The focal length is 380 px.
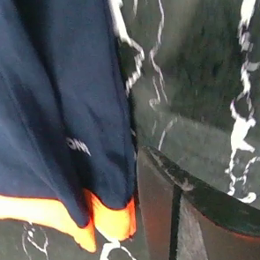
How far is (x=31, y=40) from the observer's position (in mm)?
166

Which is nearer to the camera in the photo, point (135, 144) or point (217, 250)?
point (217, 250)

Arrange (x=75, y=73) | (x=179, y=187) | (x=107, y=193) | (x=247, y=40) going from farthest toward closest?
1. (x=107, y=193)
2. (x=75, y=73)
3. (x=247, y=40)
4. (x=179, y=187)

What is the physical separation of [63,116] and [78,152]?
0.02 m

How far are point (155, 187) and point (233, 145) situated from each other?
0.06m

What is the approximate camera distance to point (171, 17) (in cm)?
14.9

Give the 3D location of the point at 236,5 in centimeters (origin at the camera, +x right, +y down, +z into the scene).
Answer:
(3.7, -4.4, 13.8)

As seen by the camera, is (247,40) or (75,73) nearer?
(247,40)

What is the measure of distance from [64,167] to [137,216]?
0.05m

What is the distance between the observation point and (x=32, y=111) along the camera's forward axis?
0.583 feet

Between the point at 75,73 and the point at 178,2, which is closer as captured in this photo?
the point at 178,2

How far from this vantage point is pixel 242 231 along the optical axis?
6.8 centimetres

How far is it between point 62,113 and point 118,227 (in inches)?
2.63

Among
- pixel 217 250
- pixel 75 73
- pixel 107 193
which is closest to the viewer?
pixel 217 250

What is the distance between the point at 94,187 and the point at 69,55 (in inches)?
2.76

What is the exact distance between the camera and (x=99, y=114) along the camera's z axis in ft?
0.59

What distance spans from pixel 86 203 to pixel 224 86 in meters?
0.09

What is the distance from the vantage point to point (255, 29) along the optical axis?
0.14 meters

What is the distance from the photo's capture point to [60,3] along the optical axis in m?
0.16

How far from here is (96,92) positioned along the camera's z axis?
0.17m

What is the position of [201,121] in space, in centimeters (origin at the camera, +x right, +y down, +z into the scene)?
(3.0, -0.4, 17.0)

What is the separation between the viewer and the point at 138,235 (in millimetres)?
228

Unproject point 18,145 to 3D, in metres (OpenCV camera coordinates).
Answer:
(-0.056, 0.008, 0.187)
